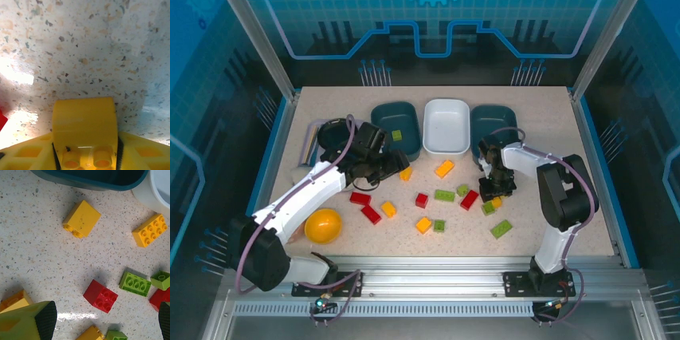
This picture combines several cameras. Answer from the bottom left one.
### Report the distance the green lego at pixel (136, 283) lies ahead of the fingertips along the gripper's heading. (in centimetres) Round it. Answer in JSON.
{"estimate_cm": 17}

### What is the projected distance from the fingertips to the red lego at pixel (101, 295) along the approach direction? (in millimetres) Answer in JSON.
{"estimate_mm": 105}

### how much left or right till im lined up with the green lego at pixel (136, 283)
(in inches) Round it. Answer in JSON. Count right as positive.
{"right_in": 2}

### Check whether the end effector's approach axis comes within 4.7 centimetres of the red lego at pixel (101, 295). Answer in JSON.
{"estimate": false}

